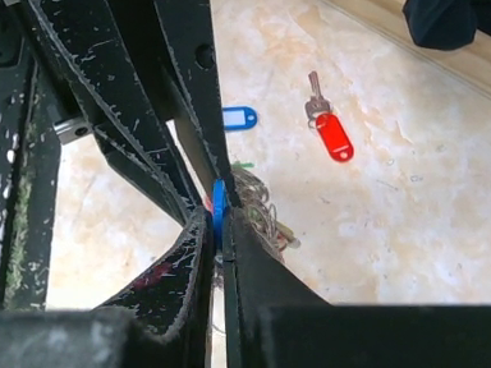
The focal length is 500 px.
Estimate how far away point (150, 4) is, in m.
0.180
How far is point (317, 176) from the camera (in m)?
0.432
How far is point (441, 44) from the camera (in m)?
0.411
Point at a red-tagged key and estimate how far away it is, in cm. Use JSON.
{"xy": [331, 132], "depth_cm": 44.6}
